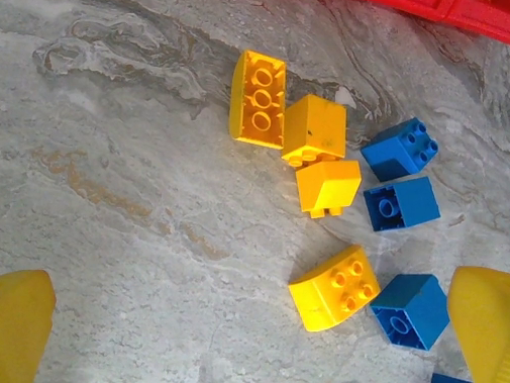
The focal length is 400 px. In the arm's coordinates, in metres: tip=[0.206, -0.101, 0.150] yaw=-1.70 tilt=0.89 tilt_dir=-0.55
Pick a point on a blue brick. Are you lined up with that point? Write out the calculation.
Blue brick: pixel (405, 203)
Going straight down, the gripper lands at: (131, 287)
Error right in the image ≈ 0.178 m
Error up in the image ≈ 0.054 m
Image right, in the arm's axes = (cos(yaw), sin(yaw)) = (cos(-1.70), sin(-1.70)) = (-0.129, -0.992)
Image up, in the arm's axes = (-sin(yaw), cos(yaw)) = (0.992, -0.129)
Move = error right × image right + error up × image up = 0.178 × (-0.129, -0.992) + 0.054 × (0.992, -0.129) = (0.031, -0.184) m
New position = tip + move = (0.206, -0.101) + (0.031, -0.184) = (0.237, -0.285) m
Length of the move = √(0.031² + (-0.184)²) = 0.187 m
Lined up (within 0.02 m)? 0.187 ≥ 0.02, so no
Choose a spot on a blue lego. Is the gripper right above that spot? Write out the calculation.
Blue lego: pixel (410, 309)
Going straight down, the gripper lands at: (131, 287)
Error right in the image ≈ 0.172 m
Error up in the image ≈ -0.015 m
Image right, in the arm's axes = (cos(yaw), sin(yaw)) = (cos(-1.70), sin(-1.70)) = (-0.129, -0.992)
Image up, in the arm's axes = (-sin(yaw), cos(yaw)) = (0.992, -0.129)
Move = error right × image right + error up × image up = 0.172 × (-0.129, -0.992) + (-0.015) × (0.992, -0.129) = (-0.037, -0.169) m
New position = tip + move = (0.206, -0.101) + (-0.037, -0.169) = (0.169, -0.270) m
Length of the move = √((-0.037)² + (-0.169)²) = 0.173 m
Lined up (within 0.02 m)? 0.173 ≥ 0.02, so no
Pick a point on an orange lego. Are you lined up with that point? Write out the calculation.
Orange lego: pixel (335, 289)
Going straight down, the gripper lands at: (131, 287)
Error right in the image ≈ 0.122 m
Error up in the image ≈ -0.001 m
Image right, in the arm's axes = (cos(yaw), sin(yaw)) = (cos(-1.70), sin(-1.70)) = (-0.129, -0.992)
Image up, in the arm's axes = (-sin(yaw), cos(yaw)) = (0.992, -0.129)
Move = error right × image right + error up × image up = 0.122 × (-0.129, -0.992) + (-0.001) × (0.992, -0.129) = (-0.017, -0.121) m
New position = tip + move = (0.206, -0.101) + (-0.017, -0.121) = (0.189, -0.222) m
Length of the move = √((-0.017)² + (-0.121)²) = 0.122 m
Lined up (within 0.02 m)? 0.122 ≥ 0.02, so no
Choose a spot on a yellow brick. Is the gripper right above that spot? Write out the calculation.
Yellow brick: pixel (315, 121)
Going straight down, the gripper lands at: (131, 287)
Error right in the image ≈ 0.104 m
Error up in the image ≈ 0.103 m
Image right, in the arm's axes = (cos(yaw), sin(yaw)) = (cos(-1.70), sin(-1.70)) = (-0.129, -0.992)
Image up, in the arm's axes = (-sin(yaw), cos(yaw)) = (0.992, -0.129)
Move = error right × image right + error up × image up = 0.104 × (-0.129, -0.992) + 0.103 × (0.992, -0.129) = (0.089, -0.116) m
New position = tip + move = (0.206, -0.101) + (0.089, -0.116) = (0.295, -0.217) m
Length of the move = √(0.089² + (-0.116)²) = 0.146 m
Lined up (within 0.02 m)? 0.146 ≥ 0.02, so no
